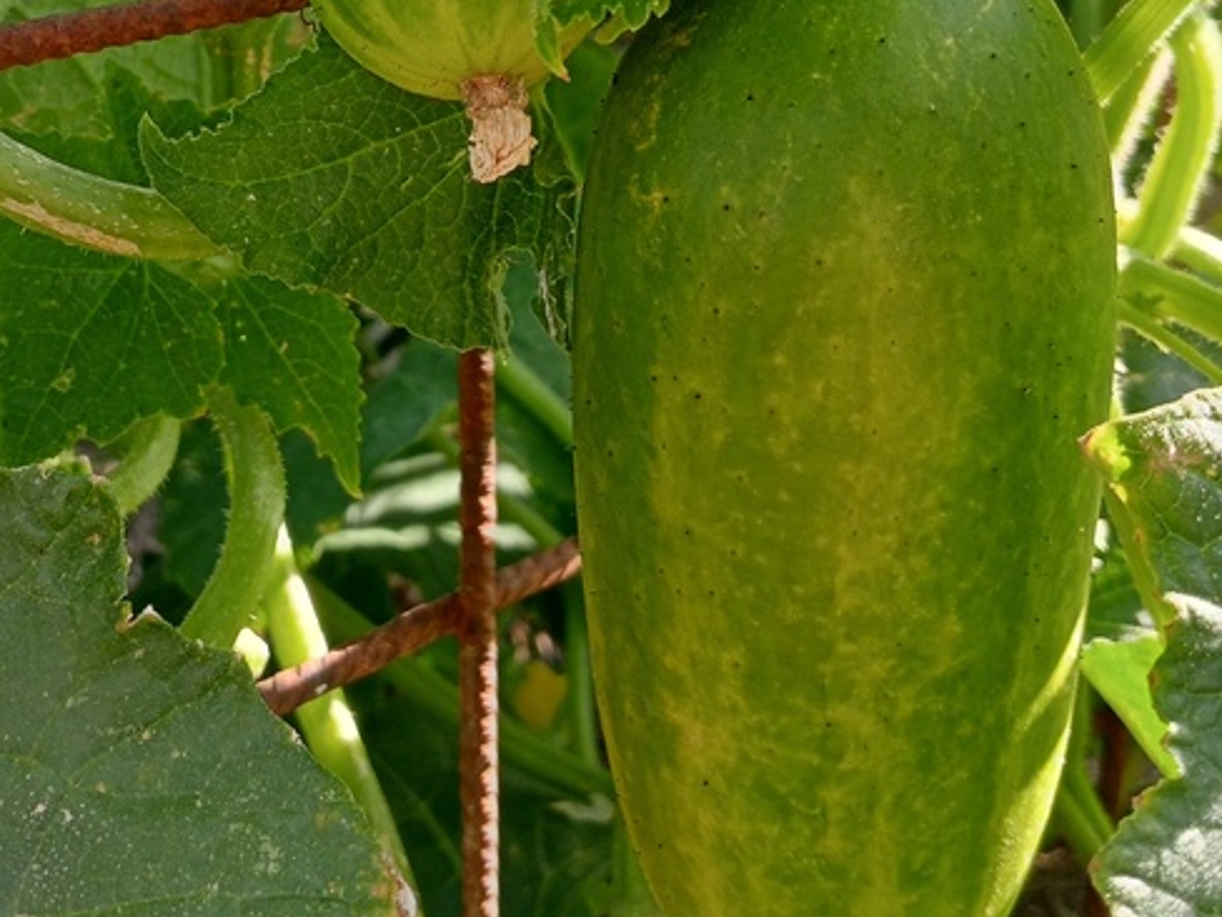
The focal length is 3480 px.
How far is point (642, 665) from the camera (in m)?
0.482
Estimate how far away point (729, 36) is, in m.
0.466
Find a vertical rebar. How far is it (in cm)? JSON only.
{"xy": [479, 419], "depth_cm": 54.8}
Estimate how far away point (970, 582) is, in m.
0.466
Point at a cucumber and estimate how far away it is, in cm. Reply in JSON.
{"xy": [840, 447], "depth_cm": 45.8}
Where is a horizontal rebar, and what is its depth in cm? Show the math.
Position in the image: (411, 630)
Opposite edges: (266, 700), (579, 554)
Apparent size = √((579 − 266)² + (700 − 554)²) = 345 px
Actual size ≈ 5.5 cm
Depth = focal length × actual size ÷ apparent size = 3480 × 5.5 ÷ 345 = 55.5 cm
